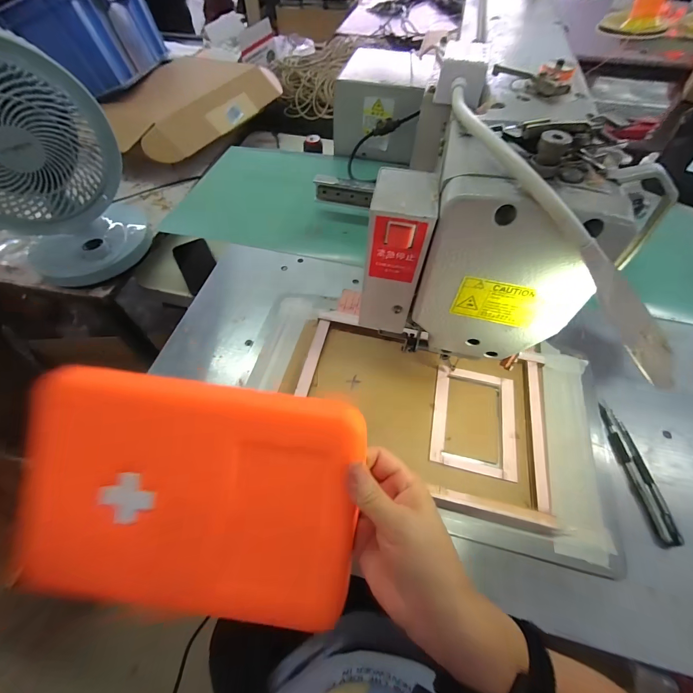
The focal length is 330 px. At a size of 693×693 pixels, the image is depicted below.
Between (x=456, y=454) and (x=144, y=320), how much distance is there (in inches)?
32.38

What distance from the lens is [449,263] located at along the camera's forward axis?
0.751 ft

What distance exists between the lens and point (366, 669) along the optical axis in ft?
0.98

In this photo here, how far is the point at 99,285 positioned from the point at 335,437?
539mm

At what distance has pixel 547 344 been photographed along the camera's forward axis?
0.45 metres

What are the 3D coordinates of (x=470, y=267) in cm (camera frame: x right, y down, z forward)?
(8.4, -5.4, 22.7)

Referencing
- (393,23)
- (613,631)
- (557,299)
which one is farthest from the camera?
(393,23)

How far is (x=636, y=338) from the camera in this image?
20.5 cm

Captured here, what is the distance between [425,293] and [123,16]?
1.08 meters

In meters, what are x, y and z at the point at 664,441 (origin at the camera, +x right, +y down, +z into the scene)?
(0.366, 0.110, 0.384)

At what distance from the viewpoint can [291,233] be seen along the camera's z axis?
0.81 meters

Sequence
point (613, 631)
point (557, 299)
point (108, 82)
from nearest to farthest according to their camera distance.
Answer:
point (557, 299), point (613, 631), point (108, 82)

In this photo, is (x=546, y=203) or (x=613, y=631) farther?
(x=613, y=631)

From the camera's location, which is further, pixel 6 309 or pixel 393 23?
pixel 393 23

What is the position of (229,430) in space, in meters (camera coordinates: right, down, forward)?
(-0.090, 0.064, 0.249)

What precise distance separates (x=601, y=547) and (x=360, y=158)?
0.74m

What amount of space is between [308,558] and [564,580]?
0.25 metres

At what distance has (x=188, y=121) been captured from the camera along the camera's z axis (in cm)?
71.1

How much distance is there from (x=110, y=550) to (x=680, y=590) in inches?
19.34

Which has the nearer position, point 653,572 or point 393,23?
point 653,572

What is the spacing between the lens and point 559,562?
0.31 m

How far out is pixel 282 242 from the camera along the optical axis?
2.669ft

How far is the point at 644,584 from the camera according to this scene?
308 millimetres
